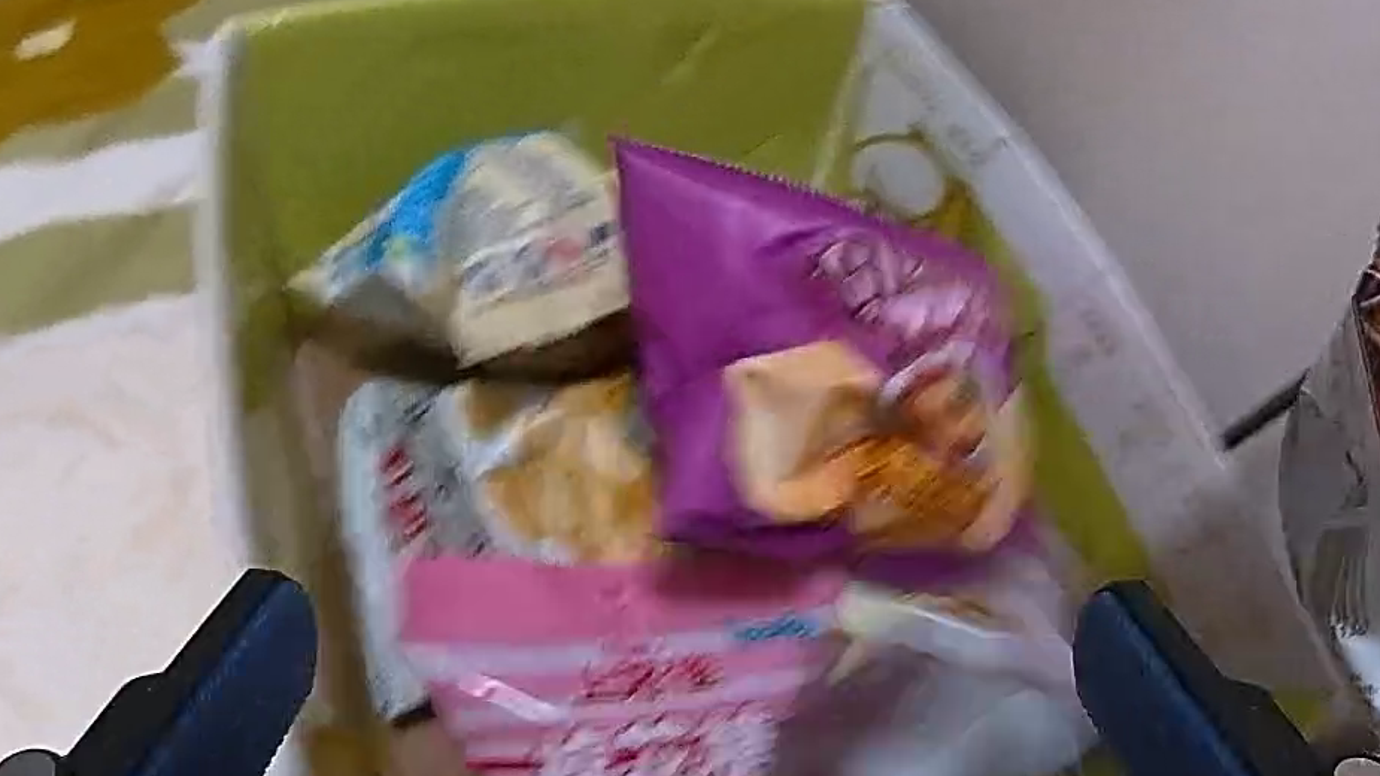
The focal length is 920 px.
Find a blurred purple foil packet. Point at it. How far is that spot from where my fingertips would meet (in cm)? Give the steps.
Where the fingertips would meet: pixel (701, 565), depth ≈ 13.1 cm
Blurred purple foil packet: pixel (788, 321), depth ≈ 21.4 cm
Forward = object depth - fingertip depth = 21.4 - 13.1 = 8.3 cm
Right of the fingertips ≈ 2.0 cm
Down from the fingertips ≈ -3.6 cm
Distance = √(forward² + right² + down²) = √(8.3² + 2.0² + (-3.6)²) = 9.3 cm
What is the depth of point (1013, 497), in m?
0.218
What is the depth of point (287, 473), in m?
0.226
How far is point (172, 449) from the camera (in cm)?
28.4
